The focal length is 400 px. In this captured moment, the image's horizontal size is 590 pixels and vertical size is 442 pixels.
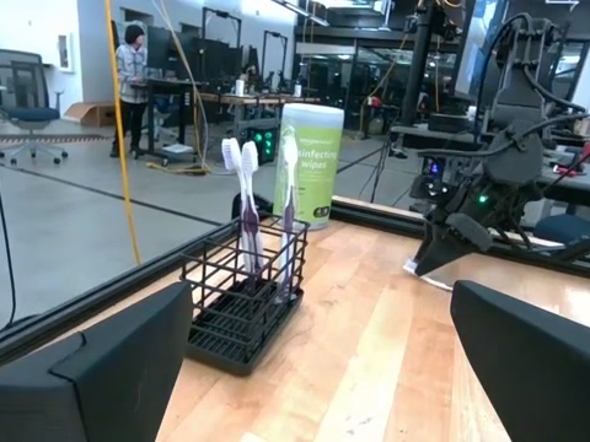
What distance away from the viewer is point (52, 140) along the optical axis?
15.586 ft

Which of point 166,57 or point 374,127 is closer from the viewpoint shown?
point 166,57

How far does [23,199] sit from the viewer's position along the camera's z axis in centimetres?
292.3

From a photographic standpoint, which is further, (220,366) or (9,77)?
(9,77)

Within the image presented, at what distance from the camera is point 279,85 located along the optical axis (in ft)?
16.270

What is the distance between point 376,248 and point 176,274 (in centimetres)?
33.3

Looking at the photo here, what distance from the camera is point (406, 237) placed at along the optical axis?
2.419ft

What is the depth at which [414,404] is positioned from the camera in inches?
13.36

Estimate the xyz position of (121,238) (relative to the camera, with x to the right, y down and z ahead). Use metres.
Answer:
(-1.114, 0.114, 2.506)

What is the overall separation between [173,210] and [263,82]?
250.1cm

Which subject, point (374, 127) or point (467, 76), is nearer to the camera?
point (467, 76)

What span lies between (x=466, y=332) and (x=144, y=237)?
267.4 cm

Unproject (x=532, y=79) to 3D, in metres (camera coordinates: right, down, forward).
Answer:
(0.317, -0.189, 0.538)

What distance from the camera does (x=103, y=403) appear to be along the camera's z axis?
0.064m

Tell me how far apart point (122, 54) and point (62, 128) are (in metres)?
2.146

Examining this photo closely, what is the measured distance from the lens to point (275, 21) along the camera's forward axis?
482.0 cm

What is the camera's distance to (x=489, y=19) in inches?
48.37
